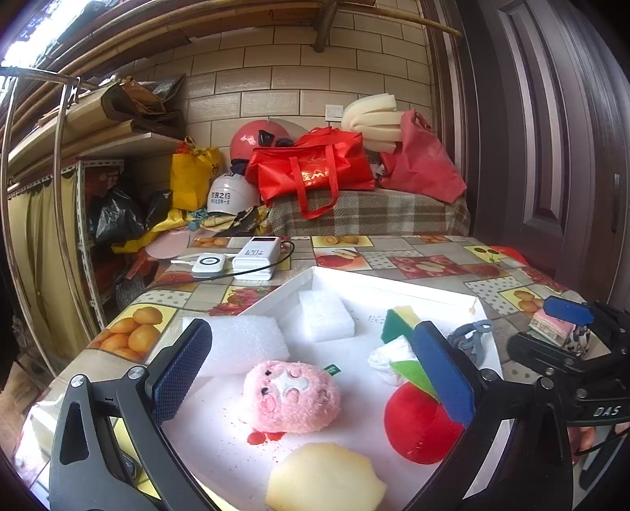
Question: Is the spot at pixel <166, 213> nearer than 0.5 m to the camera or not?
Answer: nope

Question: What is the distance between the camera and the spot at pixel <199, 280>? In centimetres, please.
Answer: The depth is 39 cm.

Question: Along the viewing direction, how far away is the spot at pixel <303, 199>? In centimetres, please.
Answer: About 73 cm.

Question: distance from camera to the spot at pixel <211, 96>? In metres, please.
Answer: It's 0.89 m away.

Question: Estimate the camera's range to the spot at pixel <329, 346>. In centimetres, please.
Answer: The spot at pixel <329, 346> sits about 25 cm away.

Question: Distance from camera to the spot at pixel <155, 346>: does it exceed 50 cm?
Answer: nope

